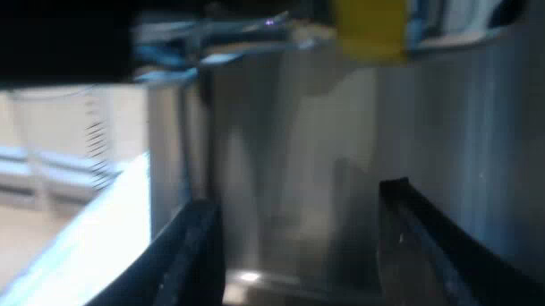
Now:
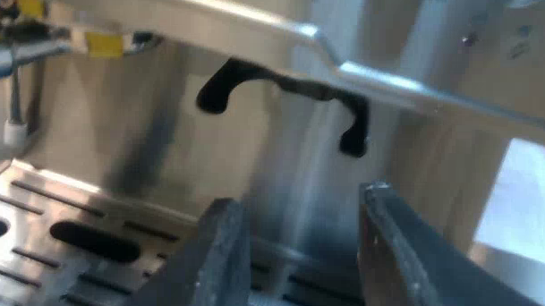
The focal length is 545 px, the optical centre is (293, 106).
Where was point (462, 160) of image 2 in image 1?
out of view
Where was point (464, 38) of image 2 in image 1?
out of view
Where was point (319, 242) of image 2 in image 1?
out of view
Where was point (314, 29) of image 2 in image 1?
out of view
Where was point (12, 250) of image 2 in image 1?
out of view
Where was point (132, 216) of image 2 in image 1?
out of view
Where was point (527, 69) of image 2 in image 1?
out of view
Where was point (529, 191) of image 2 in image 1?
out of view
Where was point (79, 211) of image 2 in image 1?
out of view
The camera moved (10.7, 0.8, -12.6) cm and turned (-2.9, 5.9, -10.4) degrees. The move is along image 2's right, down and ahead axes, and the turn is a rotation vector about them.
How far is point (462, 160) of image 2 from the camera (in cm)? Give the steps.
In image 1: out of view, so can't triangulate
Estimated depth ≈ 29.5 cm
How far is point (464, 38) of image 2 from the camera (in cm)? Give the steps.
In image 1: out of view, so can't triangulate
Estimated depth ≈ 15.9 cm
